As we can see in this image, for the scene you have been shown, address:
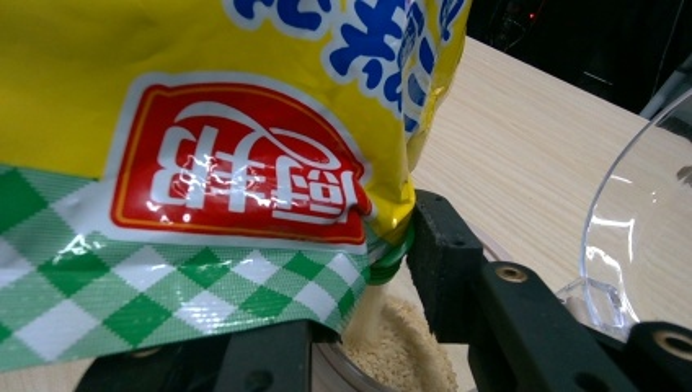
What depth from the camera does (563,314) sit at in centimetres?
6.2

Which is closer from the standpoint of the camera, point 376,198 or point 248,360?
point 248,360

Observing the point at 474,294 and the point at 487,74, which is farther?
the point at 487,74

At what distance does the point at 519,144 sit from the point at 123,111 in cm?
36.0

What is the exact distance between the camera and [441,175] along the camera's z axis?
29.9cm

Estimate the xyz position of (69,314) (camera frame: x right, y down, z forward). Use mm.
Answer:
(-39, 17, 49)

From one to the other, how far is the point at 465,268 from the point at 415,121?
0.130ft

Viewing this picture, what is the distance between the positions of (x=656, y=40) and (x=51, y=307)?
1.979 meters

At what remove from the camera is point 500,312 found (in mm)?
64

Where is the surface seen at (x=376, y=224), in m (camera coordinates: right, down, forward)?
(0.007, 0.007, 0.082)

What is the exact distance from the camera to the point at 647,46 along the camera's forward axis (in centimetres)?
145.0

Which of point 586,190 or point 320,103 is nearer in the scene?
point 320,103

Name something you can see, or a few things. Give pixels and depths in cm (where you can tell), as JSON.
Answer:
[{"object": "clear round lid", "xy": [645, 245]}, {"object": "bag", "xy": [203, 147], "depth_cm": 6.1}]

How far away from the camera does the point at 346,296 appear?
0.068 metres

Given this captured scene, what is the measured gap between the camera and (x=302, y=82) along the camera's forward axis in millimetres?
66

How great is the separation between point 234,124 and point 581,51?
1.916 metres

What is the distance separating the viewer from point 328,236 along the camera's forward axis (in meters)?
0.070

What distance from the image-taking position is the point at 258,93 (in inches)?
2.50
